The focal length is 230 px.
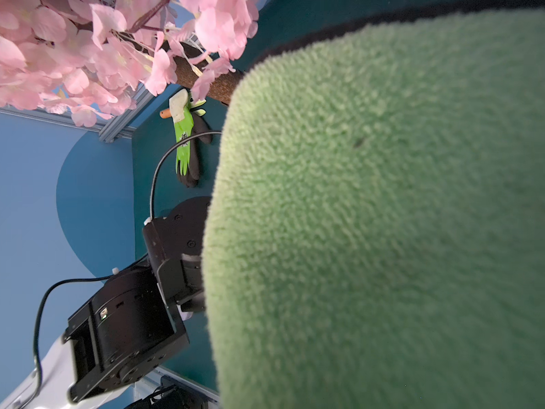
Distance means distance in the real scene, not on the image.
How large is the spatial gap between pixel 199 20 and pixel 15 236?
881 mm

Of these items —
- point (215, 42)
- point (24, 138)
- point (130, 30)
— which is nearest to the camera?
point (215, 42)

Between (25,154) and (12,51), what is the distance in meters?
0.790

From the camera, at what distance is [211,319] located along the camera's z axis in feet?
0.214

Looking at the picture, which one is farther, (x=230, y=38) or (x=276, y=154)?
(x=230, y=38)

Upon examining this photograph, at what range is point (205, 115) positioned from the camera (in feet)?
1.869

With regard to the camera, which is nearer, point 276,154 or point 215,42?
point 276,154

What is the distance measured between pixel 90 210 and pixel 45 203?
115 mm

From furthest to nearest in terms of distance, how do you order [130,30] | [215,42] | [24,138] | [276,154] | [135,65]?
[24,138] > [135,65] > [130,30] > [215,42] > [276,154]

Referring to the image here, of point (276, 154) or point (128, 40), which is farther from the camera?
point (128, 40)

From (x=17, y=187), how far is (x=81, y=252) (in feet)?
0.800

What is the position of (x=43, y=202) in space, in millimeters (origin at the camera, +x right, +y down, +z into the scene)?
(-712, -5, 710)

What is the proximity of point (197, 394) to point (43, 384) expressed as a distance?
43.8 cm

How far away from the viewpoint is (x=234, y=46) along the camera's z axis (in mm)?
171

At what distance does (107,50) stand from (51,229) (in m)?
0.775

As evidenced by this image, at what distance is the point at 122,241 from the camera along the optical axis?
33.55 inches

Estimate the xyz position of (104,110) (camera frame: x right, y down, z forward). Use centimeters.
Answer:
(-19.3, -10.0, 25.9)

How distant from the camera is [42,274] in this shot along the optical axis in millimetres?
686

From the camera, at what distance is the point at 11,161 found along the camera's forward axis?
2.193 feet

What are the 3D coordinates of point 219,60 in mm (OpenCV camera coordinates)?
(-43, -111, 186)

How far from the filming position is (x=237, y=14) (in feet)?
0.494

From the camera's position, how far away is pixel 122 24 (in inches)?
7.17

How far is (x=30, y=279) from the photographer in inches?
26.18
